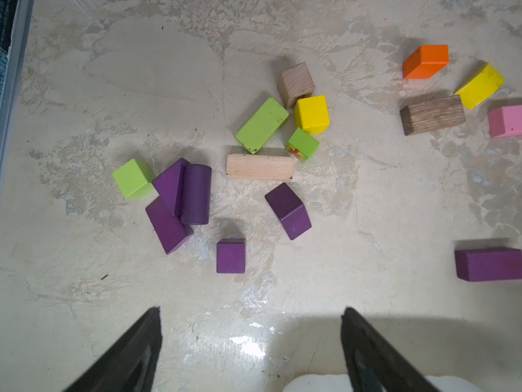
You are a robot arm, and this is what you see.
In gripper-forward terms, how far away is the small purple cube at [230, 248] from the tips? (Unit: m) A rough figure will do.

0.12m

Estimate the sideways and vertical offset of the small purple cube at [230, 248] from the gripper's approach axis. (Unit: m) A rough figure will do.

left 0.02m, then down 0.06m

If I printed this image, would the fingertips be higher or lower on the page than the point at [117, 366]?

higher

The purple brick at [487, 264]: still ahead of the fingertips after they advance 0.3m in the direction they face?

no

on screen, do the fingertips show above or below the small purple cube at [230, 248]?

below

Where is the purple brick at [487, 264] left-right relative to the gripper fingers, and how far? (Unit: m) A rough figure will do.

right 0.25m

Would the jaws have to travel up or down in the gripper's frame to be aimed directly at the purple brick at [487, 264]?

down

